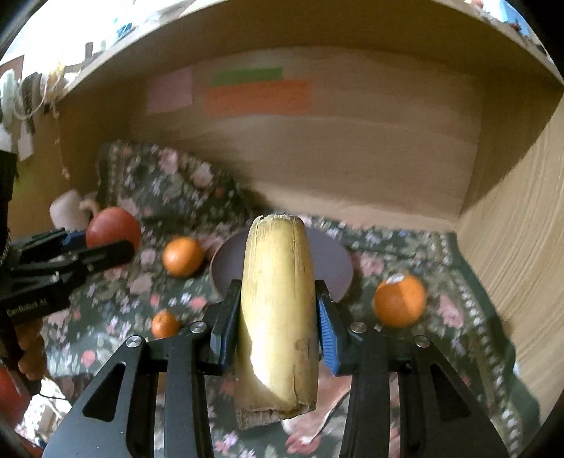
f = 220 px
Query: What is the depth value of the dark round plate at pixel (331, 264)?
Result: approx. 29.1cm
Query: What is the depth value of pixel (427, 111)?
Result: approx. 25.0cm
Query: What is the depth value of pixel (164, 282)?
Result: approx. 28.2cm
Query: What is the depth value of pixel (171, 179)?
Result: approx. 34.8cm
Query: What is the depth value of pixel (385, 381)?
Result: approx. 4.7cm
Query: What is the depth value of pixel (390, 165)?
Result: approx. 32.6cm
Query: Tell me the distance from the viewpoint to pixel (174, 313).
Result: approx. 23.9cm
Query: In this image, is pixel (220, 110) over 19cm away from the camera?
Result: yes
